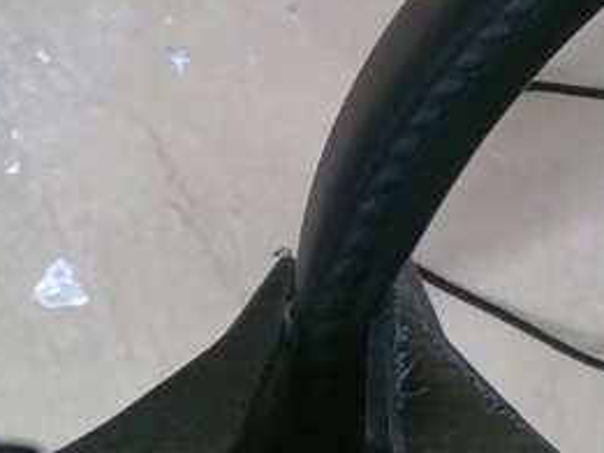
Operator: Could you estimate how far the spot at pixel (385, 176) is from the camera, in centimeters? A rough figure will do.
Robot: 11 cm
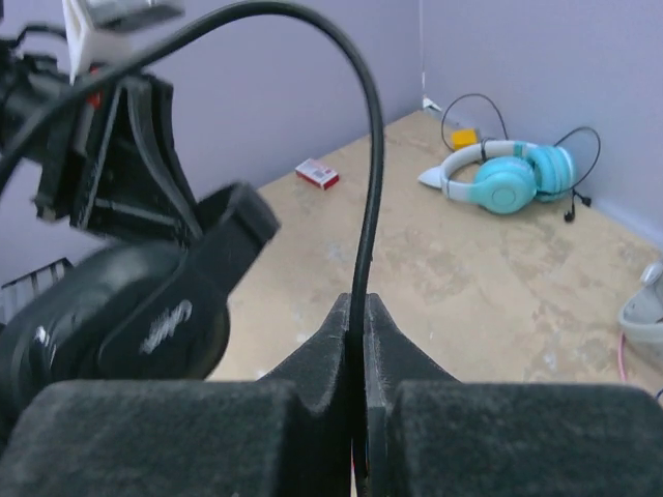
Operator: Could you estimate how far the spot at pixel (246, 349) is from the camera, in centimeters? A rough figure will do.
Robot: 59 cm
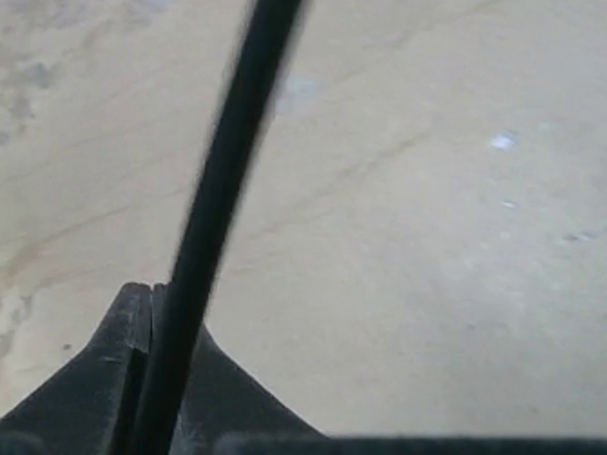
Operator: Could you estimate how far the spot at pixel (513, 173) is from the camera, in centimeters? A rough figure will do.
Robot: 26 cm
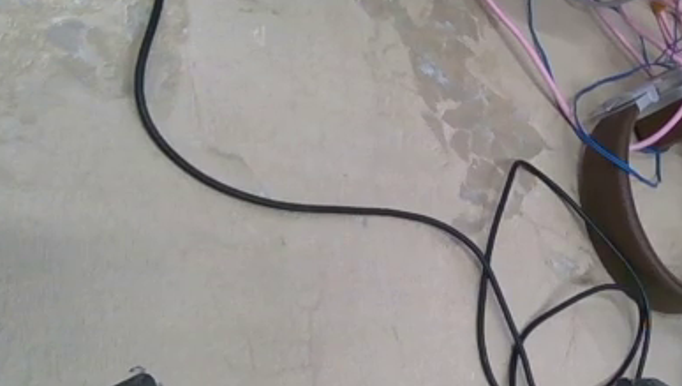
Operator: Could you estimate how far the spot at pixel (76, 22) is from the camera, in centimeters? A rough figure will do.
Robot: 30 cm
